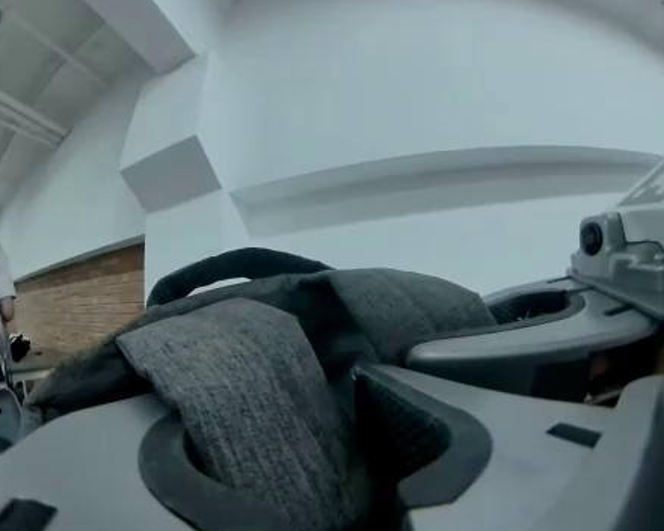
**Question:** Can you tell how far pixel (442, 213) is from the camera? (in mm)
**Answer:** 788 mm.

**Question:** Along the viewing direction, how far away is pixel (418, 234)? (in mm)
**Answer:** 793 mm.

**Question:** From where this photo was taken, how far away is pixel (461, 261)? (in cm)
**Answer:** 76.3 cm.

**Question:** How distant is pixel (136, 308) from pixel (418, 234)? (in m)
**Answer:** 1.367 m.

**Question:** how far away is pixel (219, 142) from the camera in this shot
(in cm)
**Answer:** 71.3 cm.

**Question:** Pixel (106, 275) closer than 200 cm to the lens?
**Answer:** Yes.

